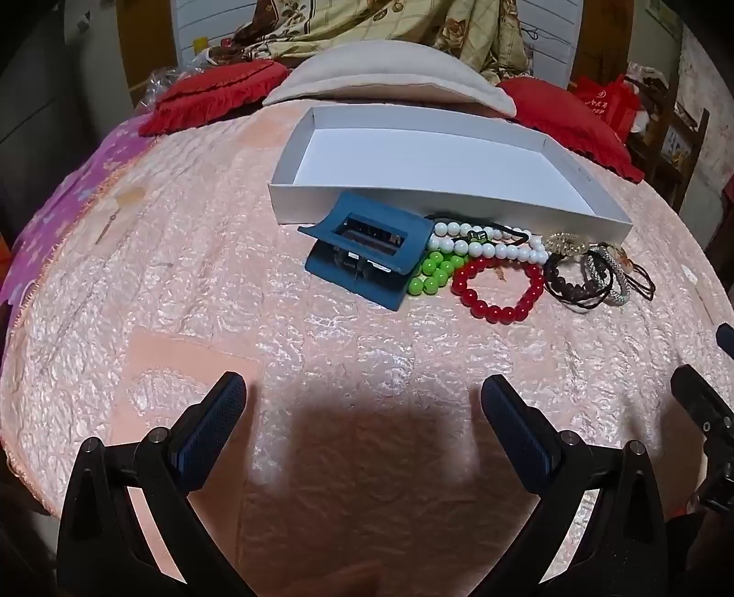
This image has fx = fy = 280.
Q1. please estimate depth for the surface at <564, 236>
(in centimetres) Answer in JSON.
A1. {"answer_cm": 18.6}

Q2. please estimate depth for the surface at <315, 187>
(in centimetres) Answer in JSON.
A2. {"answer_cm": 16.9}

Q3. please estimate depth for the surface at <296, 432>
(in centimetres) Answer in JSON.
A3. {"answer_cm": 11.2}

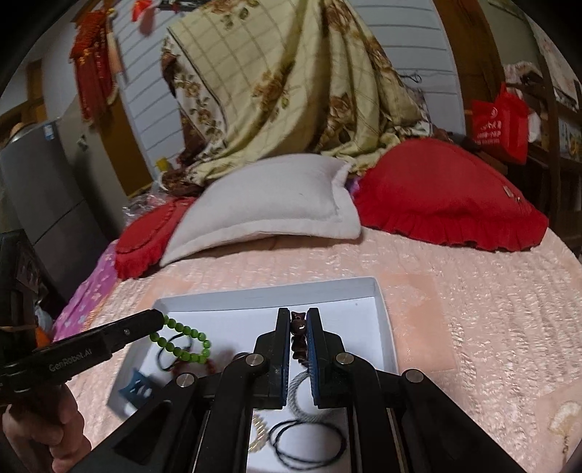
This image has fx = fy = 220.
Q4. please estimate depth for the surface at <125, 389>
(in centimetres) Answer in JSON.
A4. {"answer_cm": 19.3}

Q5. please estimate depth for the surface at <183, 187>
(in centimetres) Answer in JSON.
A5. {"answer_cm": 82.5}

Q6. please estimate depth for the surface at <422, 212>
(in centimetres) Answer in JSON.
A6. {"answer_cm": 31.0}

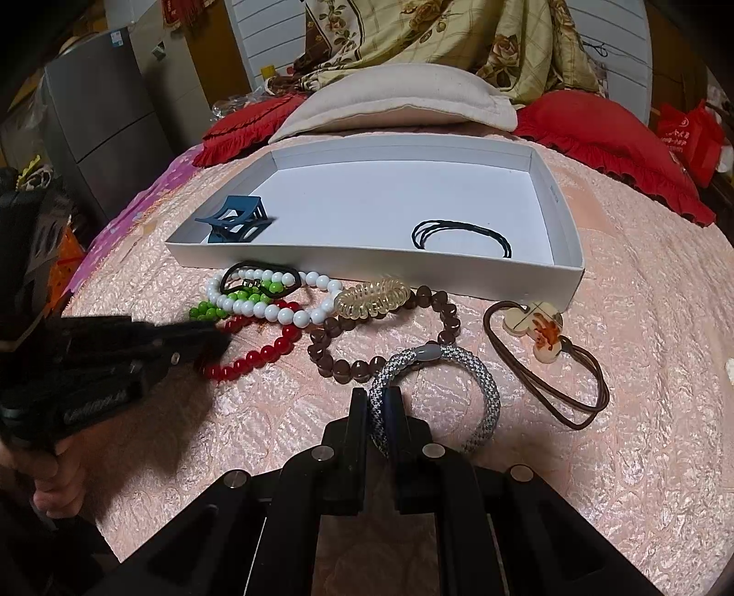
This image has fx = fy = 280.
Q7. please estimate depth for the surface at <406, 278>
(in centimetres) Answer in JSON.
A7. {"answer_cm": 15.9}

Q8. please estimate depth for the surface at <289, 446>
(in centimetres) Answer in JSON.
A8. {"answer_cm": 12.0}

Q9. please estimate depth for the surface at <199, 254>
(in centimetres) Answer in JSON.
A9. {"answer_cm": 20.7}

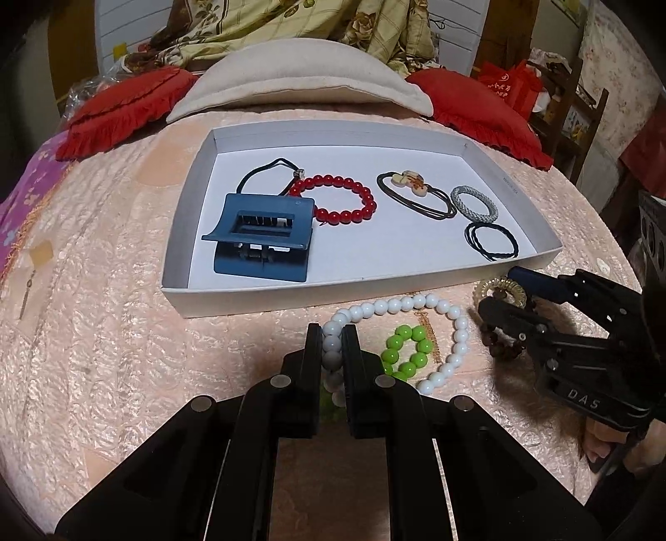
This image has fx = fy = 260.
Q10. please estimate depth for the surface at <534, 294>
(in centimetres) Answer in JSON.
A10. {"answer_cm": 15.2}

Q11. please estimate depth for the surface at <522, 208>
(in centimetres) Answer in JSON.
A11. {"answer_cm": 22.7}

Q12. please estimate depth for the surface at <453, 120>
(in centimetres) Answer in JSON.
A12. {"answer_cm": 38.5}

